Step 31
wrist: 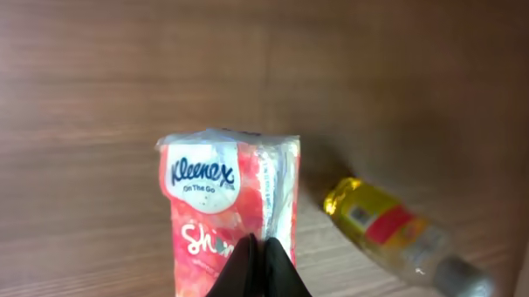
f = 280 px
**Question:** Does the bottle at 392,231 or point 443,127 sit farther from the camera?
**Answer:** It's point 443,127.

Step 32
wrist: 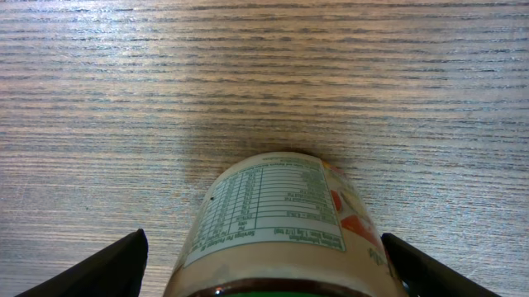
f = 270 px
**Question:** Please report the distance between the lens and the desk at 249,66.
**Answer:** Its depth is about 3.6 in.

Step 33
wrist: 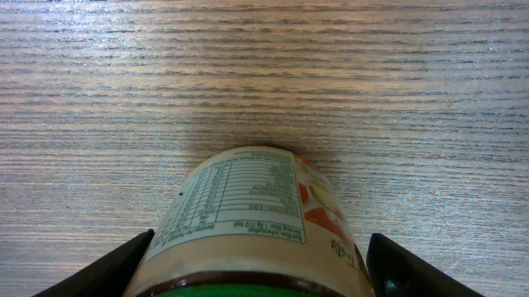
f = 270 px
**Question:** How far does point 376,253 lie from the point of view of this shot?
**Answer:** Looks like 3.4 in.

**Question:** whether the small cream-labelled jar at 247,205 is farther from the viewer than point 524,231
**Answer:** No

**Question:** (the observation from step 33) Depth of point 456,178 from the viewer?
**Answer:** I'd say 4.2 in.

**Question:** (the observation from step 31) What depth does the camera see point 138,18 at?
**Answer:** Roughly 9.0 in.

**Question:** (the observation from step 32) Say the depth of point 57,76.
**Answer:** The depth is 3.9 in.

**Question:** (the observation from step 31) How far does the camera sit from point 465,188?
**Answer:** It's roughly 16.1 in from the lens.

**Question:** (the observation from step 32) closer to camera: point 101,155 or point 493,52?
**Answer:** Closer: point 493,52

